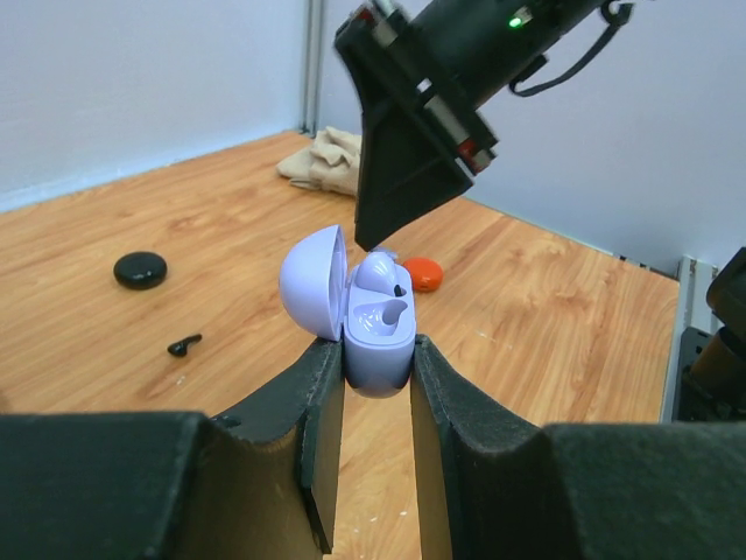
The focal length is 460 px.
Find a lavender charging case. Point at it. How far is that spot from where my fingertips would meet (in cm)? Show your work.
Where the fingertips would meet: pixel (377, 340), depth ≈ 14.9 cm
Lavender charging case: pixel (322, 298), depth ≈ 11.8 cm
Ahead = object depth - fingertip depth = 11.8 - 14.9 = -3.1 cm
Right of the fingertips ≈ -1.4 cm
Down from the fingertips ≈ -1.5 cm
Distance = √(ahead² + right² + down²) = √((-3.1)² + (-1.4)² + (-1.5)²) = 3.7 cm
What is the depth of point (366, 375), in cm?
12.3
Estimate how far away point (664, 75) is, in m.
0.60
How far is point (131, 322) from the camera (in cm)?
41.5
